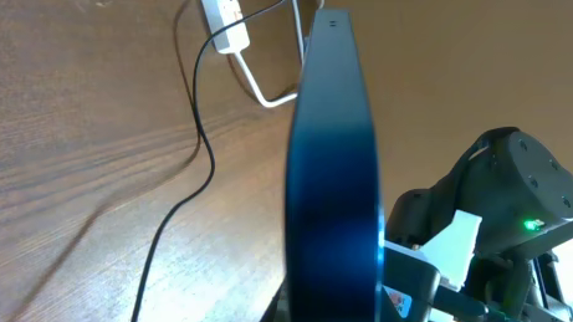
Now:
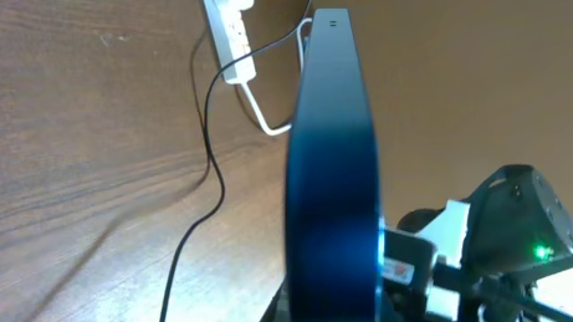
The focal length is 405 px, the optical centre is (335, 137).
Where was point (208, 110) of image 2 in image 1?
[196, 81]
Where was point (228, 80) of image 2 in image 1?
[220, 49]
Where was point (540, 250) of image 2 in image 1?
moved
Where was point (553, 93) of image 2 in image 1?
[562, 58]
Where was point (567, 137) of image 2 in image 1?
out of view
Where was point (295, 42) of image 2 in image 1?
[290, 8]
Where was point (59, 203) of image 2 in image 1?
[38, 184]
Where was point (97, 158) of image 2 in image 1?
[79, 135]
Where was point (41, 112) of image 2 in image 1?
[12, 86]
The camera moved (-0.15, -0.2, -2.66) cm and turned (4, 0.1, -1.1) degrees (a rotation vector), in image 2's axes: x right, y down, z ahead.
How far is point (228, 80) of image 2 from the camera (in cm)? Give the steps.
Same point in image 1: (220, 49)
Lens distortion: small
Without the rotation = (220, 49) rotated by (-4, -0.1, 1.1) degrees = (222, 76)
Shift in x = 222 − 228 = -6 px, too small to triangulate
Depth by eye ≈ 58.3 cm
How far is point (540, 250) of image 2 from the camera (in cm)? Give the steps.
Same point in image 1: it moved, so can't triangulate
Depth by eye ≈ 23.2 cm
